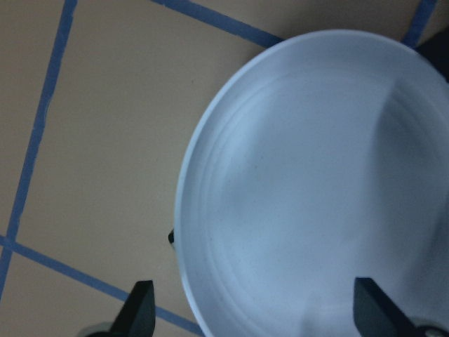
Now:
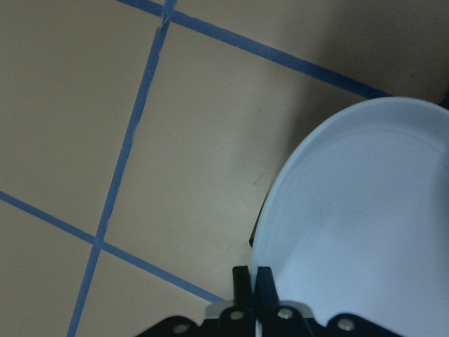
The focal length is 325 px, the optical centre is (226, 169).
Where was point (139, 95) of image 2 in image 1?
[50, 65]
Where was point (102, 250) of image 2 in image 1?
[14, 252]
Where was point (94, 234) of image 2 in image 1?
[4, 234]
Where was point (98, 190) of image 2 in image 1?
[7, 181]
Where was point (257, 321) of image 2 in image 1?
on the gripper
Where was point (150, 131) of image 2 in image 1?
[65, 108]
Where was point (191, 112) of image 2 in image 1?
[112, 84]
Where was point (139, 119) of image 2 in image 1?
[52, 94]
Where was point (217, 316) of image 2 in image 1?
on the gripper
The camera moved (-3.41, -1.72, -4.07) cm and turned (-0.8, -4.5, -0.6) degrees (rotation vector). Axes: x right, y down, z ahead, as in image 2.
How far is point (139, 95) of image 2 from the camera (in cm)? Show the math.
Same point in image 1: (50, 65)
Lens distortion: small
Corrected for the turn = (50, 65) rotated by (0.8, 4.5, 0.6) degrees = (82, 62)
Disparity in x = 82 - 139 = -57 px
Pixels from centre = 82 - 226 = -144 px
Depth = (focal length * move right - pixels from centre * move ahead) / disparity = (325 * (-3.41) - (-144) * (-4.07)) / (-57) = (-1108.25 - 586.08) / (-57) = -1694.33 / (-57) = 29.7 cm
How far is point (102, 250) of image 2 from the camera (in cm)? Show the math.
Same point in image 1: (14, 252)
Lens distortion: small
Corrected for the turn = (14, 252) rotated by (0.8, 4.5, 0.6) degrees = (49, 242)
Disparity in x = 49 - 102 = -53 px
Pixels from centre = 49 - 226 = -177 px
Depth = (focal length * move right - pixels from centre * move ahead) / disparity = (325 * (-3.41) - (-177) * (-4.07)) / (-53) = (-1108.25 - 720.39) / (-53) = -1828.64 / (-53) = 34.5 cm
